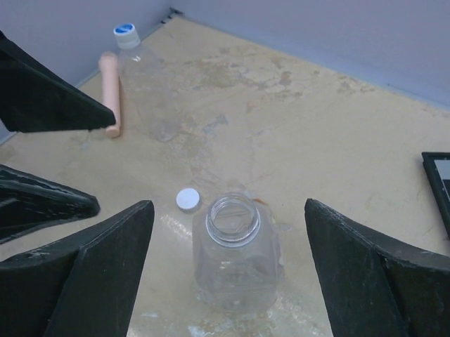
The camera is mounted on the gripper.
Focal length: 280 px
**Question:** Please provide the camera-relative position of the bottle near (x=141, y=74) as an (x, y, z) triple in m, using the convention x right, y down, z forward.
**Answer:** -0.134, -0.150, 0.416

